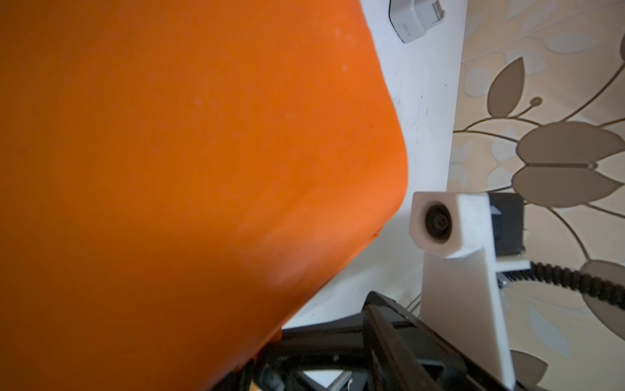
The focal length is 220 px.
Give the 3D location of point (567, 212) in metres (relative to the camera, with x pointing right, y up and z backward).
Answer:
(0.475, -0.030, -0.402)

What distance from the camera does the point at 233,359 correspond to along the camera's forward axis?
6.8cm

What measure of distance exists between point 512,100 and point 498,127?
2.06 inches

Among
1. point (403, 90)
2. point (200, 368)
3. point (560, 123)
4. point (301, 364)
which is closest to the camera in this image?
point (200, 368)

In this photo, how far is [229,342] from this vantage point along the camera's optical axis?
69 millimetres

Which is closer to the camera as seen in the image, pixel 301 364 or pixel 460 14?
pixel 301 364

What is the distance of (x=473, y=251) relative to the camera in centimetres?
9.6

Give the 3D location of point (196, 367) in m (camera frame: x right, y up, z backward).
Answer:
(-0.034, -0.047, -0.063)

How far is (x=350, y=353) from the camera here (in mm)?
92

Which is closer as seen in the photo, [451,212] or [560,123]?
[451,212]

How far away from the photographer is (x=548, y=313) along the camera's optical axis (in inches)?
16.77

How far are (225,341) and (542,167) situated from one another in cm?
60.3

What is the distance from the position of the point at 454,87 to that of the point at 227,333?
549mm

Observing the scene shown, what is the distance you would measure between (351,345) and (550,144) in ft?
1.859

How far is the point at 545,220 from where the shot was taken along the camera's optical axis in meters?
0.422

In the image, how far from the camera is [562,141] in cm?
40.4

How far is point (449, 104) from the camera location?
0.427m
